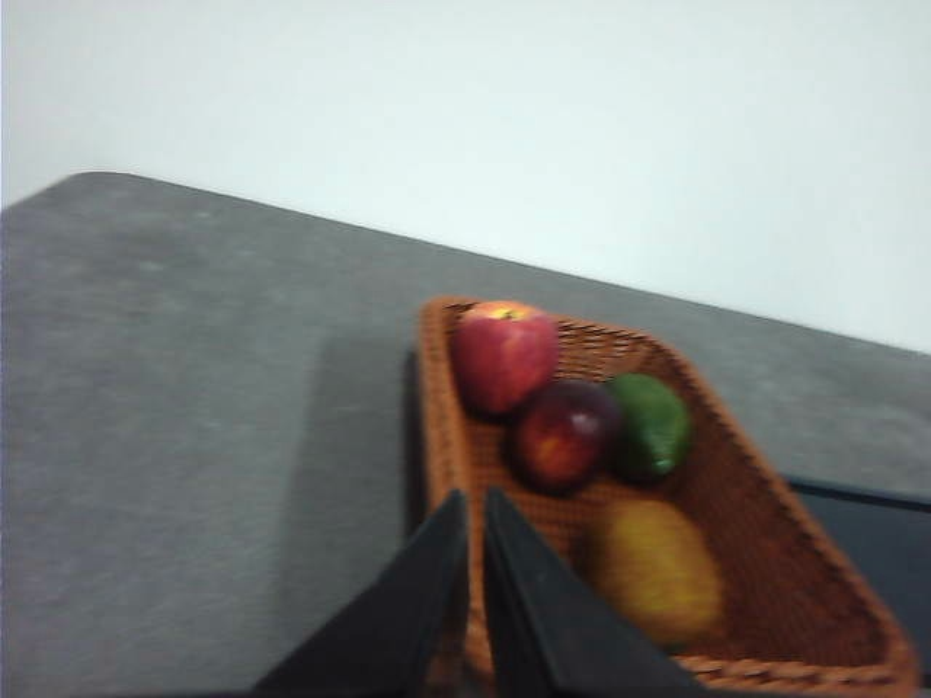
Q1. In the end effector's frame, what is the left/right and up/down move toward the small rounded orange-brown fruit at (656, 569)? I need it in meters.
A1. right 0.076; down 0.115

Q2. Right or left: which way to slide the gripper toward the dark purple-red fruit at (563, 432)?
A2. right

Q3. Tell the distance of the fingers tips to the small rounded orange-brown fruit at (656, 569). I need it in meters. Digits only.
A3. 0.187

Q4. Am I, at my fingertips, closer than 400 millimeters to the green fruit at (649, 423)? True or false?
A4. true

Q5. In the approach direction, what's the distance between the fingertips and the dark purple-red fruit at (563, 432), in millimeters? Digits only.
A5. 209

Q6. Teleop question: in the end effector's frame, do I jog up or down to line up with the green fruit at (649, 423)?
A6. down

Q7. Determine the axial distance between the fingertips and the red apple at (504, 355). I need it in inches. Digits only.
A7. 10.3

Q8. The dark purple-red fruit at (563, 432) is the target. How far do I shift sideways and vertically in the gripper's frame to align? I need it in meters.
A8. right 0.046; down 0.094

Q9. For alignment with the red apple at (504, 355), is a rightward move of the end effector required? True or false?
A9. true

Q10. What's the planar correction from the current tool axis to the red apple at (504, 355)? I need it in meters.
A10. right 0.016; down 0.070

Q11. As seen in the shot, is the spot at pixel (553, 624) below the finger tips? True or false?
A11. true

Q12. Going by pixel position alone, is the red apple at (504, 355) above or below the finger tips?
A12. above

